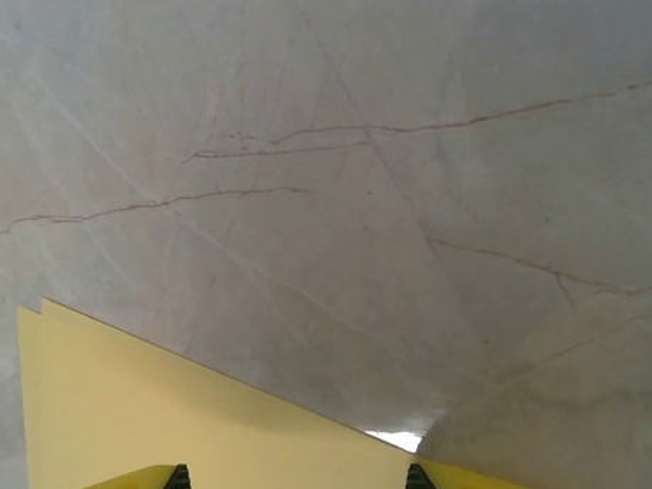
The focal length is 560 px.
The spot at pixel (17, 43) closer than 200 mm to the lens? (yes/no)
yes
The spot at pixel (563, 299) closer than 50 mm to the lens? (yes/no)
no
The spot at pixel (161, 285) closer than 190 mm to the lens? (yes/no)
yes
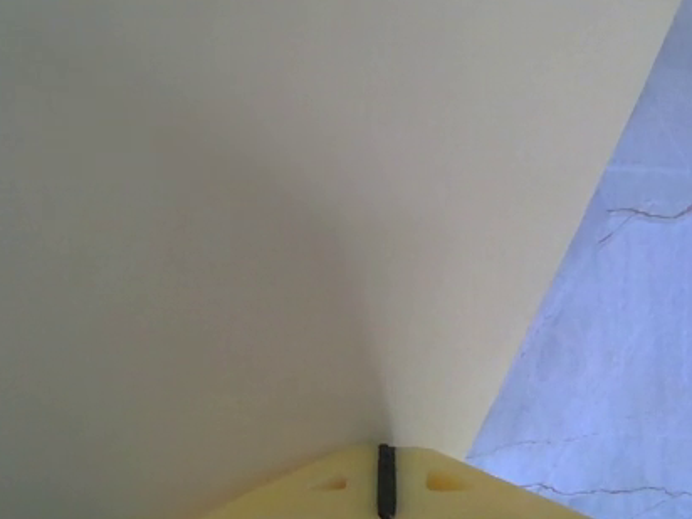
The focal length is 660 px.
The spot at pixel (405, 197) closer than 30 mm to the lens? (yes/no)
no
The spot at pixel (464, 47) closer than 200 mm to the lens? (yes/no)
yes
The spot at pixel (456, 506) closer than 160 mm to the lens? (yes/no)
yes
